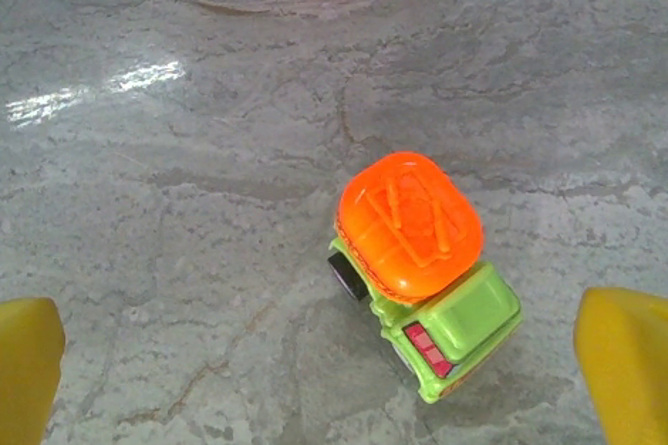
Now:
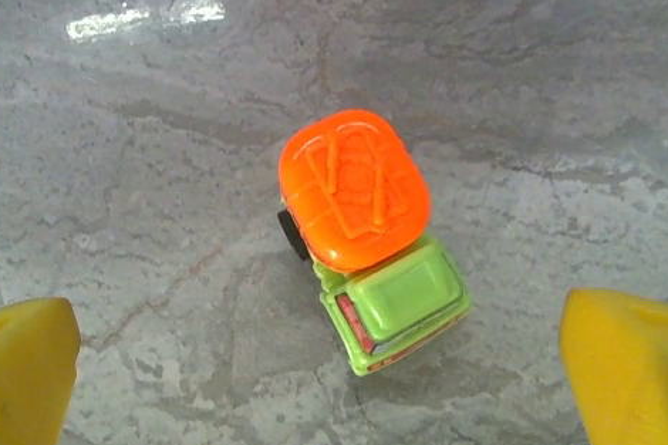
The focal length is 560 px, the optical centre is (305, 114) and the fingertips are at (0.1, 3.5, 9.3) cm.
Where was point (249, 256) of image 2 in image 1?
[302, 305]
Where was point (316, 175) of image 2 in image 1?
[380, 214]
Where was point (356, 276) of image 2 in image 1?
[426, 303]
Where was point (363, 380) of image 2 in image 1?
[430, 408]
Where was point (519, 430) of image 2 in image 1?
[581, 433]
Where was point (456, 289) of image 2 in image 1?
[515, 303]
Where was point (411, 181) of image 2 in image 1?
[463, 210]
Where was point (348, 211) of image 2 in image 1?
[416, 242]
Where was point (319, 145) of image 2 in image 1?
[378, 187]
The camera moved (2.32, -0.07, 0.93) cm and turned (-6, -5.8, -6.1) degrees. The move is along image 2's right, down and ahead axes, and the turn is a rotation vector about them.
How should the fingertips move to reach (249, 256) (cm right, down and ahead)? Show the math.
In image 1: (302, 305)
Lens distortion: small
Corrected for the turn = (302, 305) rotated by (6, 5.8, 6.1) degrees = (341, 244)
Shift in x = 341 - 249 = 92 px
Pixels from centre = 341 - 305 = 36 px
Depth = (focal length * move right - pixels from centre * move ahead) / shift = (560 * 2.32 - 36 * 0.93) / 92 = (1299.2 - 33.48) / 92 = 1265.72 / 92 = 13.8 cm
Right of the camera = (x - centre x) * depth / focal length = (249 - 305) * 13.8 / 560 = -1.4 cm
Down from the camera = (y - centre y) * depth / focal length = (256 - 114) * 13.8 / 560 = 3.5 cm
From the fingertips = (right, down, depth) - fingertips = (-1.4, 3.5, 13.8) - (0.1, 3.5, 9.3) = (-1.5, 0.0, 4.5) cm
Between the fingers? no
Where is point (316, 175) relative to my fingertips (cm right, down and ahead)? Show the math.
In image 1: (380, 214)
Lens distortion: small
Corrected for the turn = (380, 214) rotated by (6, 5.8, 6.1) degrees = (429, 166)
Shift in x = 429 - 316 = 113 px
Pixels from centre = 429 - 305 = 124 px
Depth = (focal length * move right - pixels from centre * move ahead) / shift = (560 * 2.32 - 124 * 0.93) / 113 = (1299.2 - 115.32) / 113 = 1183.88 / 113 = 10.5 cm
Right of the camera = (x - centre x) * depth / focal length = (316 - 305) * 10.5 / 560 = 0.2 cm
Down from the camera = (y - centre y) * depth / focal length = (175 - 114) * 10.5 / 560 = 1.1 cm
From the fingertips = (right, down, depth) - fingertips = (0.2, 1.1, 10.5) - (0.1, 3.5, 9.3) = (0.1, -2.4, 1.2) cm
Between the fingers? no
